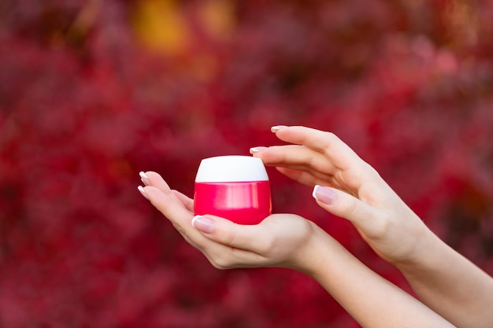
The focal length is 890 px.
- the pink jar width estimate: 7 centimetres
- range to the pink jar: 76 centimetres
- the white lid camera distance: 76 centimetres
